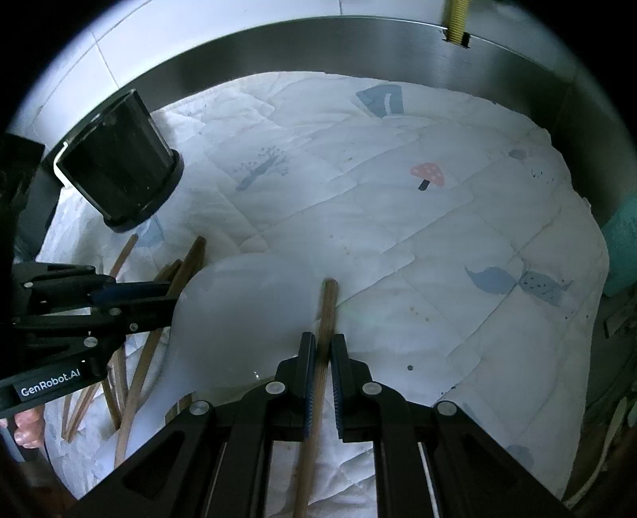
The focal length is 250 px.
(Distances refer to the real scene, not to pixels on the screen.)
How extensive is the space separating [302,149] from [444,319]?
0.176 metres

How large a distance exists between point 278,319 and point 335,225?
7.1 centimetres

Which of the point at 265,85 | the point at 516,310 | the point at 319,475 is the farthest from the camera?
the point at 265,85

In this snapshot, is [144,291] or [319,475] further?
[144,291]

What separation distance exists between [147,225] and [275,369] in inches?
7.12

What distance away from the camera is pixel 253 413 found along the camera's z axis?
0.211 ft

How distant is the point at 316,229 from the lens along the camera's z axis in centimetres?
15.8

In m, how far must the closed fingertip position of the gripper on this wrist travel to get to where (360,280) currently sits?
0.041

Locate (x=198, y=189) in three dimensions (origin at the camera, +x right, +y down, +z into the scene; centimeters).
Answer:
(-11.2, -7.8, 19.3)

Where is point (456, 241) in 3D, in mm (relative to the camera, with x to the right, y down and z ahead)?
(89, -21, 141)

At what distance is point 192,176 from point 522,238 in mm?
292

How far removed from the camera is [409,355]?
11.6 cm

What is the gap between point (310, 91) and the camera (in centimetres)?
19.7

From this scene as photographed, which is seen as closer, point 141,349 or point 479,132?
point 141,349

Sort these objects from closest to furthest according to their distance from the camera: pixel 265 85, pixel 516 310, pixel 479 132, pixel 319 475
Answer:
pixel 319 475 < pixel 516 310 < pixel 479 132 < pixel 265 85

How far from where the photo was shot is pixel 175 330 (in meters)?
0.123

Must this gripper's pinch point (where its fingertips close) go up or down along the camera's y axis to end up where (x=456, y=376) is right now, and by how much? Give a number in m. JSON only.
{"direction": "down", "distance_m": 0.018}

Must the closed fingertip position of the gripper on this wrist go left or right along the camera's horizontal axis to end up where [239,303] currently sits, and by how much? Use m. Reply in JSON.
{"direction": "left", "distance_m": 0.048}

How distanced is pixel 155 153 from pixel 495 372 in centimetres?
31.1

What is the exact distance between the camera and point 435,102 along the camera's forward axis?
179mm

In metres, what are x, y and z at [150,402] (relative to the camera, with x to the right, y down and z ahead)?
(-0.105, 0.079, 0.109)

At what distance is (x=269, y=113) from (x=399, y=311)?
0.774ft

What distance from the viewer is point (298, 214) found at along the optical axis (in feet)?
0.541

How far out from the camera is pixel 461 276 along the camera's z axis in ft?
0.429

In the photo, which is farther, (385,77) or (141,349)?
(385,77)

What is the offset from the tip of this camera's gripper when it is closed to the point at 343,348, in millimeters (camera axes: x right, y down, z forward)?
(9, -3, -24)

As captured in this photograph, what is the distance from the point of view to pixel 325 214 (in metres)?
0.162
